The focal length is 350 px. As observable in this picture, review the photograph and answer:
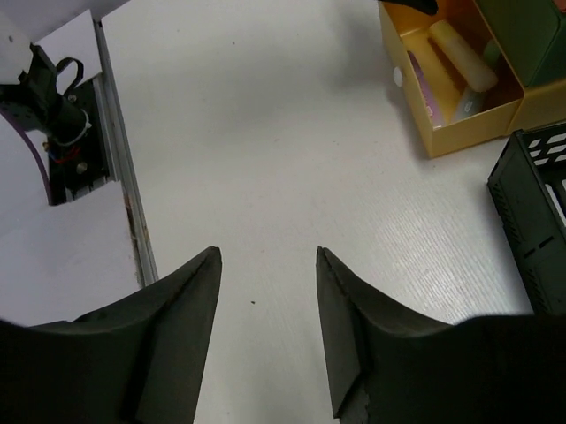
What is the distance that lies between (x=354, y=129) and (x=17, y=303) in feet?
1.671

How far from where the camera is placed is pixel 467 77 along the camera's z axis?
37.0cm

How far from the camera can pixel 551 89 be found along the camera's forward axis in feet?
0.946

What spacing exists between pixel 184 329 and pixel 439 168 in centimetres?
34.5

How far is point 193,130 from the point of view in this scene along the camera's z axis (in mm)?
490

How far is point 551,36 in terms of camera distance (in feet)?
0.784

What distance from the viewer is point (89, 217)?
1.597 ft

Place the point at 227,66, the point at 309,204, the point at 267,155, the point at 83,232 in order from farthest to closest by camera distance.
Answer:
the point at 227,66
the point at 83,232
the point at 267,155
the point at 309,204

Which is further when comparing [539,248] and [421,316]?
[539,248]

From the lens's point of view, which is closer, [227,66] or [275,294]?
[275,294]

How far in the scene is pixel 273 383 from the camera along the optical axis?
342mm

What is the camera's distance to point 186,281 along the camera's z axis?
103 millimetres

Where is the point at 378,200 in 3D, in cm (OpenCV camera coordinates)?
(10.3, -1.8, 37.5)

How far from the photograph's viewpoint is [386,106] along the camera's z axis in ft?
1.354

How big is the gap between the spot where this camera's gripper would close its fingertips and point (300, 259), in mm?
232

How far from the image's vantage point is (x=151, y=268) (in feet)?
1.414

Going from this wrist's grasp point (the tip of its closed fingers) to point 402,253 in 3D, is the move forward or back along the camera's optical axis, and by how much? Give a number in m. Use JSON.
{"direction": "forward", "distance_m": 0.199}

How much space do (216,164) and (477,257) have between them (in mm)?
320

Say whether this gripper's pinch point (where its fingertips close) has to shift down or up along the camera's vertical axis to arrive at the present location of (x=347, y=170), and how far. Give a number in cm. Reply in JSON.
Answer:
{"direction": "up", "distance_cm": 7.1}

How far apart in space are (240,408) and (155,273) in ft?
0.616

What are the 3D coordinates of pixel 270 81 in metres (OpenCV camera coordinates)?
(-0.018, -0.188, 0.479)

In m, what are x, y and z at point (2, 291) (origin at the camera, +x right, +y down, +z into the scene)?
(-0.402, 0.107, 0.490)

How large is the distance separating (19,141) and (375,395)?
0.737 metres

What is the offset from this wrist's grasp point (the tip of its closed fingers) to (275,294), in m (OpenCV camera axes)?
(-0.002, 0.067, 0.223)

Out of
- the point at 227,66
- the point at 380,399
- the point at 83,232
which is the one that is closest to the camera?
the point at 380,399

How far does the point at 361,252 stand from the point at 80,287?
36.3 centimetres

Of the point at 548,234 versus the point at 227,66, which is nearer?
the point at 548,234
